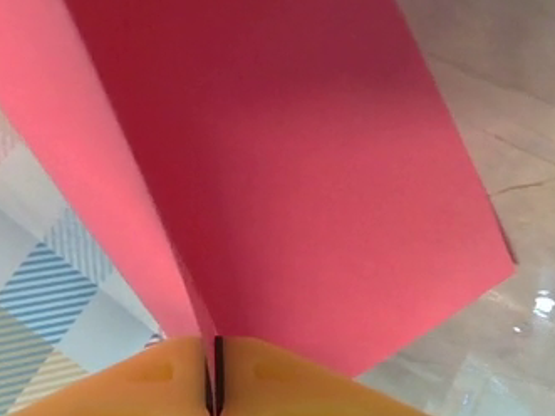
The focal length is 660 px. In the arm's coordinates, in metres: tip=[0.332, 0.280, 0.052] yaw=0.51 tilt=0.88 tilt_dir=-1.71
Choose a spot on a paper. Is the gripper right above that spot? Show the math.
Paper: pixel (264, 99)
Spot straight below the gripper: (294, 254)
Offset right in the image ≈ -0.013 m
Offset up in the image ≈ 0.023 m
Image right, in the arm's axes = (cos(yaw), sin(yaw)) = (cos(0.51), sin(0.51)) = (0.873, 0.488)
Image up, in the arm's axes = (-sin(yaw), cos(yaw)) = (-0.488, 0.873)
Move = offset right × image right + offset up × image up = -0.013 × (0.873, 0.488) + 0.023 × (-0.488, 0.873) = (-0.023, 0.014) m
Goal = tip + move = (0.332, 0.280) + (-0.023, 0.014) = (0.309, 0.294) m
Length of the move = √((-0.023)² + 0.014²) = 0.027 m
Lined up (within 0.02 m)? 0.027 ≥ 0.02, so no
